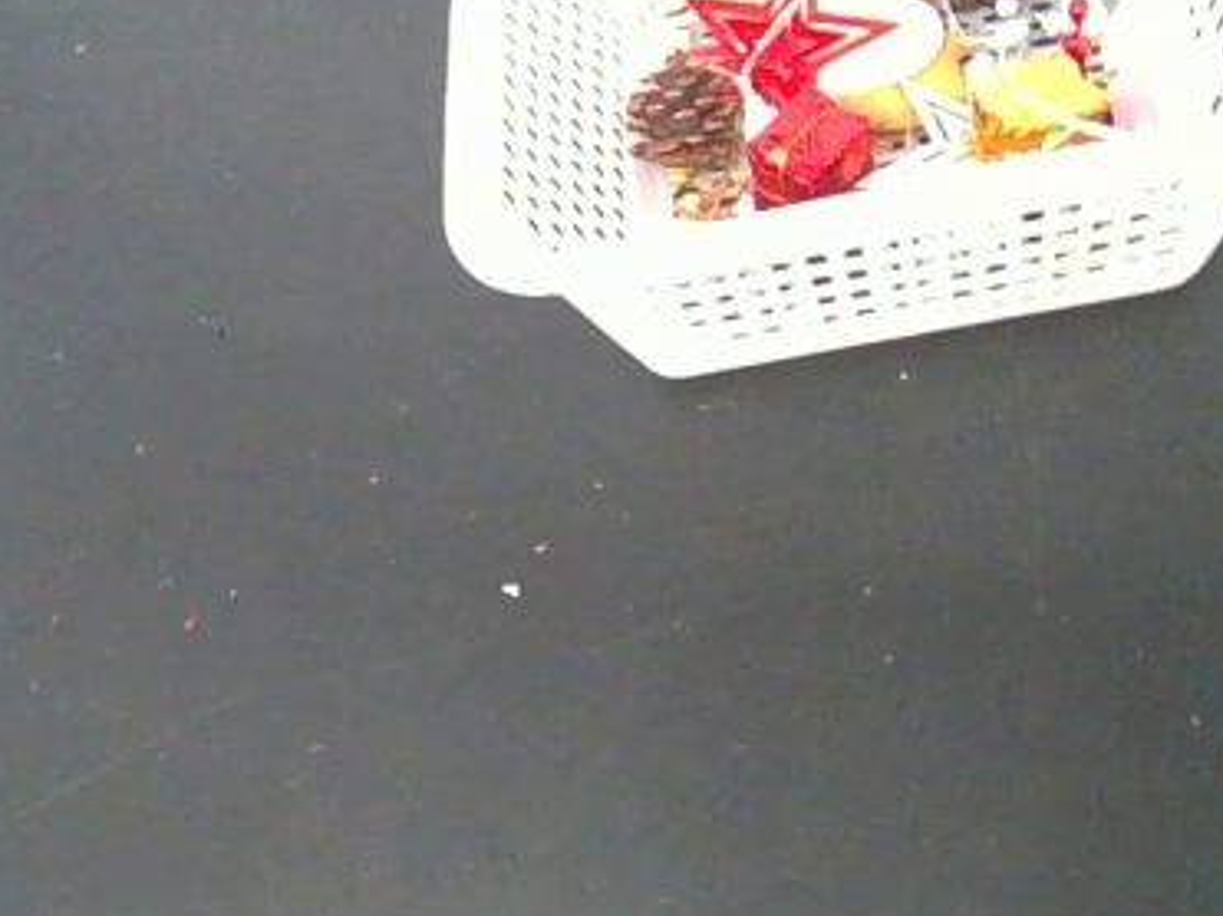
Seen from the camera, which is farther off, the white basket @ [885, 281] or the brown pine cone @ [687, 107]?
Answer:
The brown pine cone.
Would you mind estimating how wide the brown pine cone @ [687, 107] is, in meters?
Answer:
0.043 meters.
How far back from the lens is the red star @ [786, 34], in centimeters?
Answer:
49.1 centimeters.
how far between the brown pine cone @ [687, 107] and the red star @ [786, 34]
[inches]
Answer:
2.0 inches.
